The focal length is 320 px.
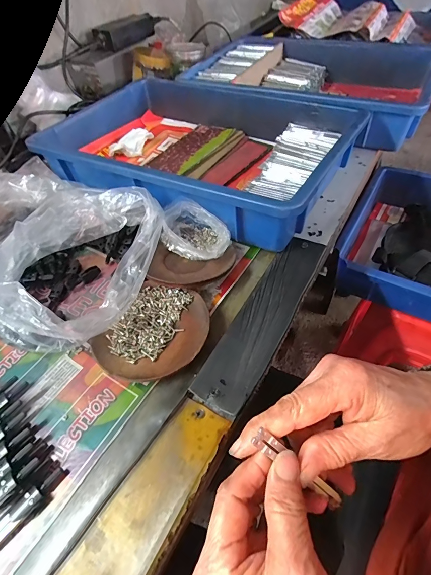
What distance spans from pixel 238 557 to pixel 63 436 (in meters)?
0.176

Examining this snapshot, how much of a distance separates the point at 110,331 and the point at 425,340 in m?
0.456

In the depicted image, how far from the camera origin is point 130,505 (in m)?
0.231

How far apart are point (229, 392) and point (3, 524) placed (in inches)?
7.32

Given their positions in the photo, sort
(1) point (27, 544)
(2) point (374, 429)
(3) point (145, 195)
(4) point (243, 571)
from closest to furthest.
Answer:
1. (4) point (243, 571)
2. (2) point (374, 429)
3. (1) point (27, 544)
4. (3) point (145, 195)

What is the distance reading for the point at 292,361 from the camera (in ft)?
3.234

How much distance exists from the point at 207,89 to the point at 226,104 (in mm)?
42

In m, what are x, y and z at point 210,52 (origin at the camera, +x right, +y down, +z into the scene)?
(-0.015, -0.681, 0.918)

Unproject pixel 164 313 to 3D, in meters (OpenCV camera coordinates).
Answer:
(-0.054, 0.027, 0.332)

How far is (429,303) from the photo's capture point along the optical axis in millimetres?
424

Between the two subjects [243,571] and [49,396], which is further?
[49,396]

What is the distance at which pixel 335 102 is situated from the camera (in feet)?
1.597

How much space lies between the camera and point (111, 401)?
28.4 centimetres

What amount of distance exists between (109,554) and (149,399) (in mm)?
105

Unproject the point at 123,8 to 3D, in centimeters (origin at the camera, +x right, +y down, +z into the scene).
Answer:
(-20.8, -63.2, 71.8)

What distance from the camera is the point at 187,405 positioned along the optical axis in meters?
0.275

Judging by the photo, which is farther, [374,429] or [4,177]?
[4,177]

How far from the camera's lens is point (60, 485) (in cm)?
24.4

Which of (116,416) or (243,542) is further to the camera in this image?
(116,416)

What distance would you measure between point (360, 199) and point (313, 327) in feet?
1.955

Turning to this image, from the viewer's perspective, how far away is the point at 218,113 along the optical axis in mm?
589

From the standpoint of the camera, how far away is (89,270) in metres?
0.378

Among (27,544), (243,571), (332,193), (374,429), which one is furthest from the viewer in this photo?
(332,193)
